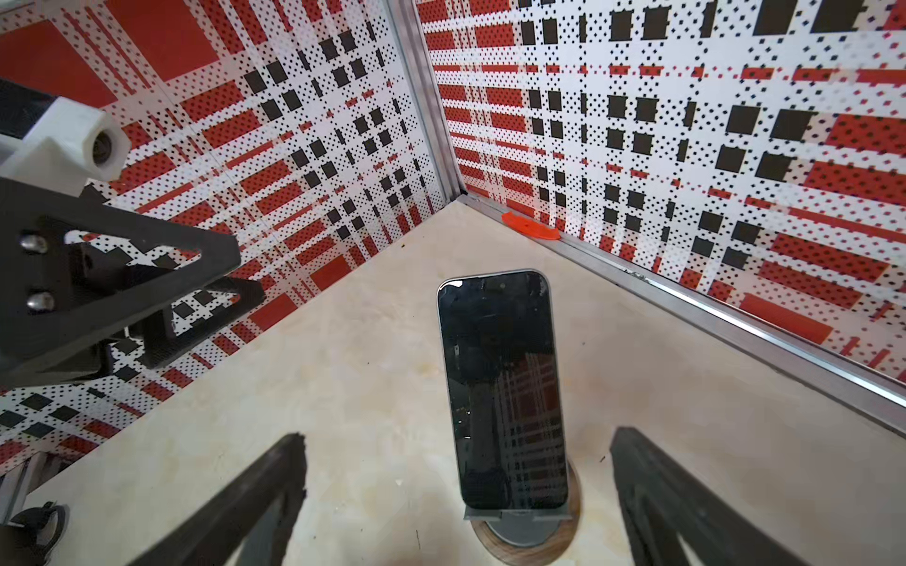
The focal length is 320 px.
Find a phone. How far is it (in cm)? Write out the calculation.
Pixel: (492, 309)
Edges: (491, 274), (514, 509)
Apparent span = √((514 − 491)² + (509 − 274)²) = 236 px
True span ≈ 14.6 cm
Distance from the camera = focal length × true span ÷ apparent span = 320 × 14.6 ÷ 236 = 19.8 cm
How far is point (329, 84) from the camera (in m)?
0.47
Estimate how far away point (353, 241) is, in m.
0.61
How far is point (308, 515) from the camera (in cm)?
30.1
